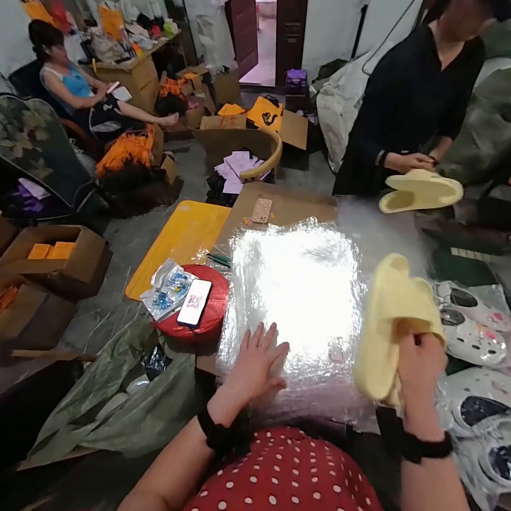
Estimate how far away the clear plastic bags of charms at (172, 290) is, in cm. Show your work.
Endpoints: (183, 267), (151, 315)
Physical span ~ 20.0 cm
Span in pixels = sqrt((183 - 151)**2 + (315 - 267)**2) = 58 px
Focal length ~ 220 px
Depth = focal length * physical span / span in pixels = 220 * 20.0 / 58 = 75.9 cm
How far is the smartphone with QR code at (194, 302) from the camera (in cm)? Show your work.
Endpoints: (203, 280), (186, 325)
Physical span ~ 16.9 cm
Span in pixels = sqrt((203 - 186)**2 + (325 - 280)**2) = 48 px
Depth = focal length * physical span / span in pixels = 220 * 16.9 / 48 = 77.5 cm
